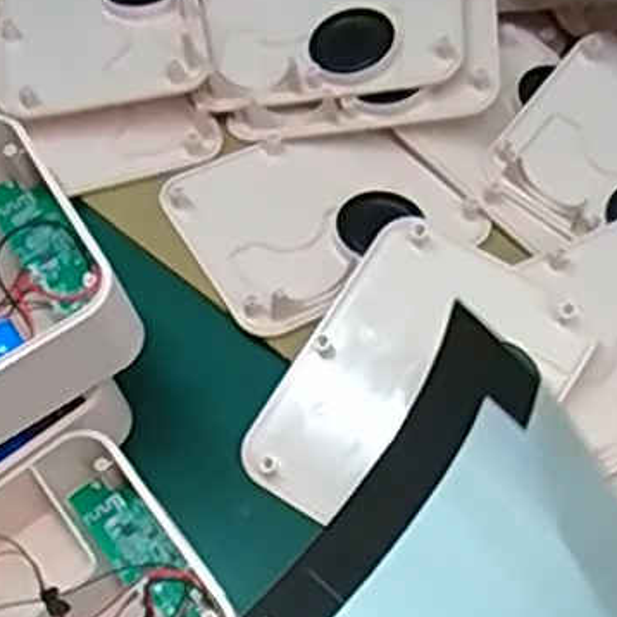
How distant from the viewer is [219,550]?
394 millimetres

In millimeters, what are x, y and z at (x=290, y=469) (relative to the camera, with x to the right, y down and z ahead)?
(-7, 64, 410)

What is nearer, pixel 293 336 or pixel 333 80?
pixel 293 336

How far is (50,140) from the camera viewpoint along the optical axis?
0.476 meters

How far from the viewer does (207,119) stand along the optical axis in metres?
0.496

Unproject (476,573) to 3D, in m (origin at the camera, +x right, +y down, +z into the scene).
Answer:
(0.059, 0.093, 0.364)

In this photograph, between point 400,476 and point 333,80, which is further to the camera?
point 333,80

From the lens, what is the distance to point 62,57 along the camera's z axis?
1.687ft

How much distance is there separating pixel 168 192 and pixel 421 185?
4.51 inches

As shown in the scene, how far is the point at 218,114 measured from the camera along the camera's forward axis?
497 mm

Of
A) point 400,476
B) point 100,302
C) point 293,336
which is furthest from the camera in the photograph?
point 293,336

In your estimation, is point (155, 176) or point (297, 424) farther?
point (155, 176)

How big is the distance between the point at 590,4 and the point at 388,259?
0.199 m

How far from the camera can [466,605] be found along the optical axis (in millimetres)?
365

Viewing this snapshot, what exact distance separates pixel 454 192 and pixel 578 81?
0.262 ft

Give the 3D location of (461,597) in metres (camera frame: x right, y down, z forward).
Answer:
(0.054, 0.103, 0.366)

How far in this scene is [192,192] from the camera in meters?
0.475

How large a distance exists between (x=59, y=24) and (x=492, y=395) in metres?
0.298

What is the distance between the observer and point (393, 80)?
48.3 centimetres

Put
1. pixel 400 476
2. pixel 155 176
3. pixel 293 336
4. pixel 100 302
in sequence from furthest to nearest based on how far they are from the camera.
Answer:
pixel 155 176
pixel 293 336
pixel 400 476
pixel 100 302

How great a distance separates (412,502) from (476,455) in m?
0.031

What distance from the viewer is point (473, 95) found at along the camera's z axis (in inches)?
18.86

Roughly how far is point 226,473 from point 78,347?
10.1cm
